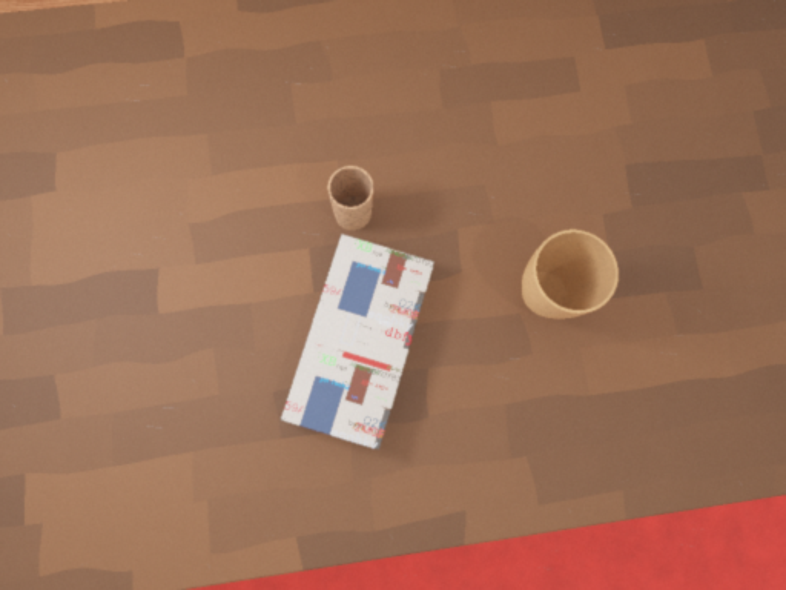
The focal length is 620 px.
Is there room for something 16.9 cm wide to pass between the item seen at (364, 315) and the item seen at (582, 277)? No.
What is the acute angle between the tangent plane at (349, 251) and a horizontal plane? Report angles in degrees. 0°.
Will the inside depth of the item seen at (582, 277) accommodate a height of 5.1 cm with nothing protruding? Yes.
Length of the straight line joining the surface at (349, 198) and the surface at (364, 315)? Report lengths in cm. 15.1 cm.
